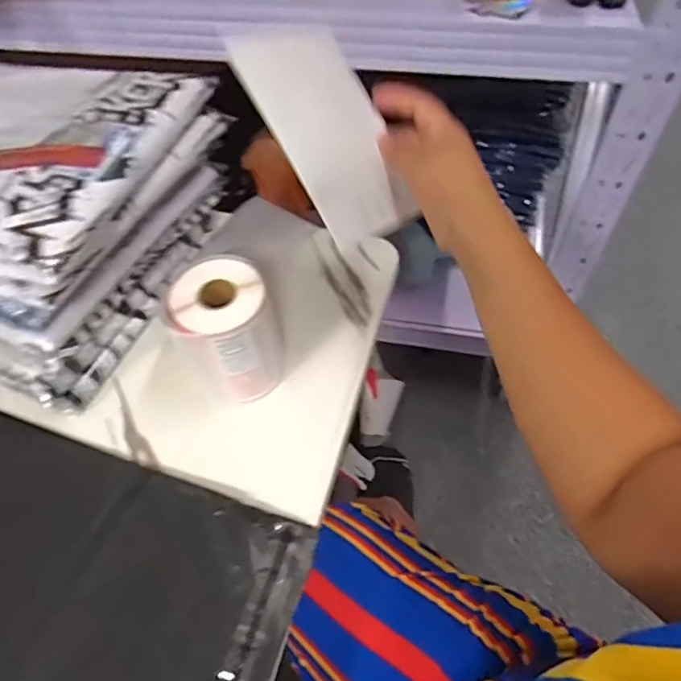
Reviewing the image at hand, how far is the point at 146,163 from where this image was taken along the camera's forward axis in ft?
1.181

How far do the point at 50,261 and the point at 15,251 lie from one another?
19 mm

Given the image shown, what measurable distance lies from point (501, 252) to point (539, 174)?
1.973 ft

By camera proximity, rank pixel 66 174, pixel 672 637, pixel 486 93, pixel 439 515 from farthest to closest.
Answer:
pixel 439 515 > pixel 486 93 > pixel 66 174 > pixel 672 637

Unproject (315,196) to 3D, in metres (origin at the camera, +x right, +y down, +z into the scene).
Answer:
(-0.016, -0.091, 0.331)

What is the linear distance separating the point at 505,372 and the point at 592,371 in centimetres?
5.5

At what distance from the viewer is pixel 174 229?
467mm

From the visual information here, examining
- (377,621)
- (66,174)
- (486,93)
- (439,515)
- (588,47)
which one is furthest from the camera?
(439,515)

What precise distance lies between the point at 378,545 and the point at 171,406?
0.730ft

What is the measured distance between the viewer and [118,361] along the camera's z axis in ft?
1.489

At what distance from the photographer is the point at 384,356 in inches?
39.93

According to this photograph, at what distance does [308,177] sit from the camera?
13.01 inches

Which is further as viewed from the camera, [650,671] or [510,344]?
[510,344]

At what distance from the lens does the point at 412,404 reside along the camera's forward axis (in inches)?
38.03

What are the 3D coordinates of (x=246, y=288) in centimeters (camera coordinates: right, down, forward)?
(-6.6, -3.7, 37.1)

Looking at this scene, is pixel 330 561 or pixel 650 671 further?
pixel 330 561

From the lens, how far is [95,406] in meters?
0.438

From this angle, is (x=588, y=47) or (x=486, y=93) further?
(x=486, y=93)

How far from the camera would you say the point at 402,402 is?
0.973 metres

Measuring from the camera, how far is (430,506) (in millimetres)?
880

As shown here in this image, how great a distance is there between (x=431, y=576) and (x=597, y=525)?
0.592ft

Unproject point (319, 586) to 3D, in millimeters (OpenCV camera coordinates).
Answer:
(-18, 207, 441)

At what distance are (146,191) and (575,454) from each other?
343 mm
